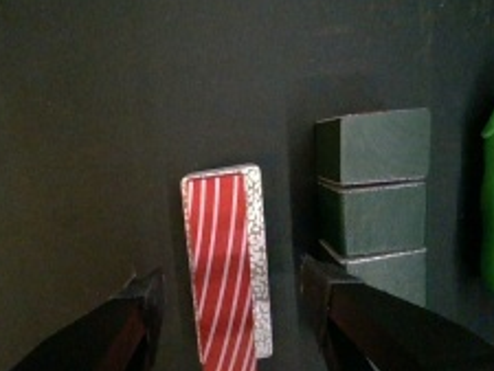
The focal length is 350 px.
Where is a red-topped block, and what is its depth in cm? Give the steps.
Location: (222, 279)
Endpoints: (192, 283), (266, 275)
Span in the image = √((266 − 192)² + (283 − 275)²) = 74 px
Real span ≈ 3.4 cm
Depth = focal length × real span ÷ span in the image = 350 × 3.4 ÷ 74 = 16.1 cm
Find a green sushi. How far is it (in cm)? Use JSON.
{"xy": [372, 178], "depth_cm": 14.0}
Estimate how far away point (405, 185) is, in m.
0.140
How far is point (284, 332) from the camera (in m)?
0.182
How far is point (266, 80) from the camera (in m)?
0.167
